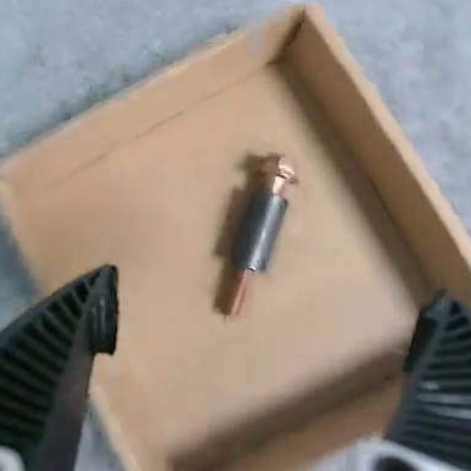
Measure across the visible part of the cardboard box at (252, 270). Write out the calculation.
True size ≈ 16.6 cm
Opposite edges: (146, 81), (348, 441)
Apparent size = sqrt((348 - 146)^2 + (441 - 81)^2) = 413 px
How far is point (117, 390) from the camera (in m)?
0.234
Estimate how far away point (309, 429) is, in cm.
23.5
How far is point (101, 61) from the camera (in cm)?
28.0
